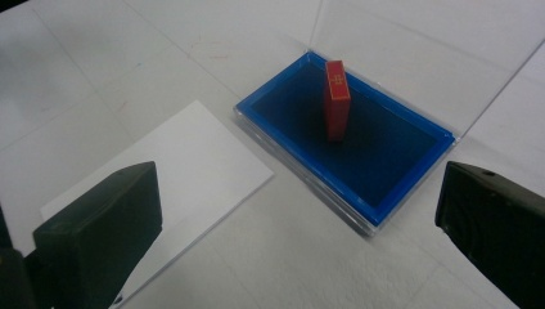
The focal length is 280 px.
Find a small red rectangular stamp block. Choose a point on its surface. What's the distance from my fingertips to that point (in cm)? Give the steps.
Where the fingertips would meet: pixel (294, 170), depth: about 11.2 cm
Small red rectangular stamp block: pixel (336, 98), depth: about 15.5 cm
Forward = object depth - fingertip depth = 15.5 - 11.2 = 4.3 cm
Right of the fingertips: about 2.7 cm
Down from the fingertips: about -3.7 cm
Straight-line distance = sqrt(forward^2 + right^2 + down^2) = sqrt(4.3^2 + 2.7^2 + (-3.7)^2) = 6.3 cm
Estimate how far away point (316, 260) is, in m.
0.17
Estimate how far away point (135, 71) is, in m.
0.28
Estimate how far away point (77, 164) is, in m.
0.23
